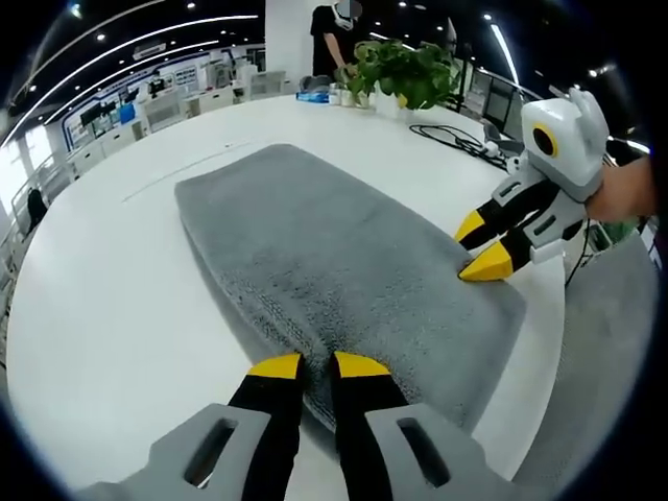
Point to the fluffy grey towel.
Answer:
(334, 261)

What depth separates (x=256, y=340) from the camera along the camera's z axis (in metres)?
0.132

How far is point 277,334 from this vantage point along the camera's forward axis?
0.121 meters

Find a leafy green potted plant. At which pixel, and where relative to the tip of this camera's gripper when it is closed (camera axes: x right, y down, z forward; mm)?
[402, 71], offset (216, -564, 309)

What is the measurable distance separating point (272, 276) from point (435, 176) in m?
0.301

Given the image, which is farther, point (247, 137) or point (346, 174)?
point (247, 137)

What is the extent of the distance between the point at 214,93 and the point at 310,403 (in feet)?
9.096

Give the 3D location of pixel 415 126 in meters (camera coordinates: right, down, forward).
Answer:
(0.270, -0.386, 0.548)

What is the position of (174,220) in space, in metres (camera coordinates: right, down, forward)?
(-0.176, -0.039, 0.211)

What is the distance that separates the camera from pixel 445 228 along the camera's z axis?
222mm

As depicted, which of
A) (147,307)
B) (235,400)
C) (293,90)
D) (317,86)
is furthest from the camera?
(293,90)

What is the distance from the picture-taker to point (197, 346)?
12.5 cm

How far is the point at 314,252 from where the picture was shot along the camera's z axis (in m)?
0.161

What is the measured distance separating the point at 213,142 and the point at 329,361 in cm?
48.4

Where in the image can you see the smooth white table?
[115,304]

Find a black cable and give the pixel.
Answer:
(454,137)

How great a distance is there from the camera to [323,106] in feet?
2.129

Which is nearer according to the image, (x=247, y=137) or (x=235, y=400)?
(x=235, y=400)

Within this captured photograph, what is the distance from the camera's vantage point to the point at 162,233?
19.7 centimetres

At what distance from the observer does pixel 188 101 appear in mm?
1642

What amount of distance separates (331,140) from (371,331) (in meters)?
0.369
